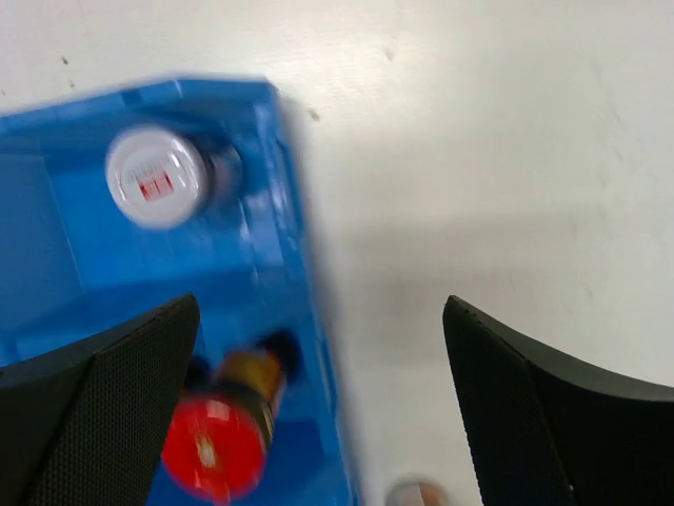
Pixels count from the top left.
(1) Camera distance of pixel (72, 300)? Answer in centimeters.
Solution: 36 cm
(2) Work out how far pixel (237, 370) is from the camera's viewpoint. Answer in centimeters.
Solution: 29 cm
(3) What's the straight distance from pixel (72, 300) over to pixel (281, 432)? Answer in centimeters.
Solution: 22 cm
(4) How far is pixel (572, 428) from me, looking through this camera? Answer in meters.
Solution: 0.07 m
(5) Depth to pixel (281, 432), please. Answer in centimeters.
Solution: 38 cm
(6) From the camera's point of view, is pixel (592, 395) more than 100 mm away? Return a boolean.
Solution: false
